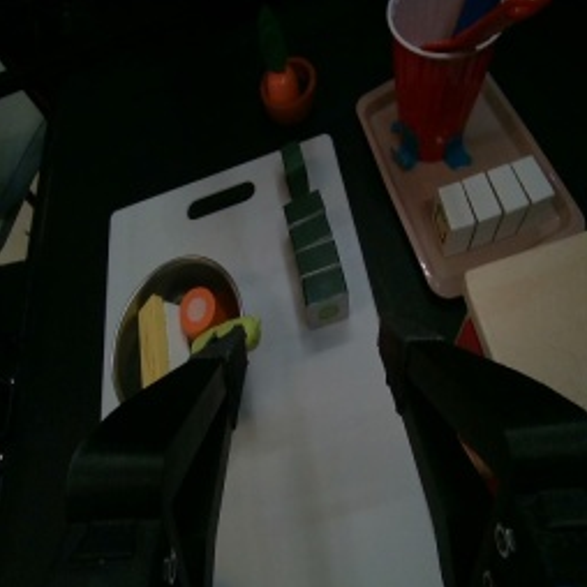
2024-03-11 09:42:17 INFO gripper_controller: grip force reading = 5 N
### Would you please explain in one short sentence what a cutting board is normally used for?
A cutting board is normally used as a surface for chopping or slicing food.

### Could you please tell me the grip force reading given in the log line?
5 N

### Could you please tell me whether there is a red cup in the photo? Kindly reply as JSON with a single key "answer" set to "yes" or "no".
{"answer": "yes"}

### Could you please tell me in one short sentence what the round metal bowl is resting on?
The round metal bowl is resting on the white cutting board.

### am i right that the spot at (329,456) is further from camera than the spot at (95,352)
No

